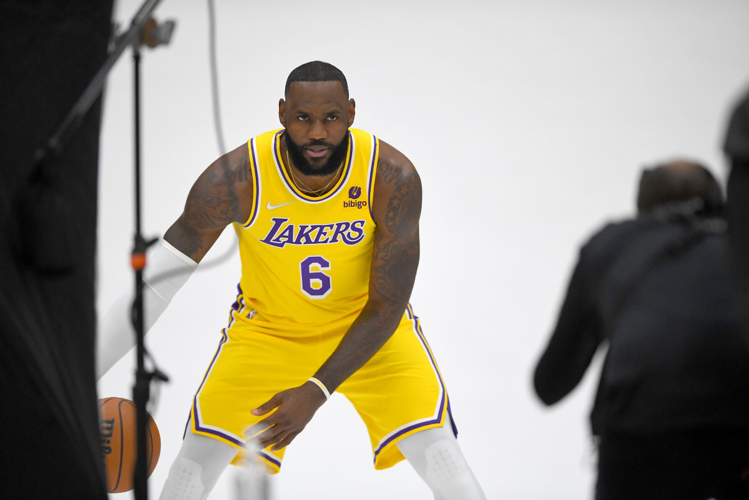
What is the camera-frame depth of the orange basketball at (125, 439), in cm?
1101.2
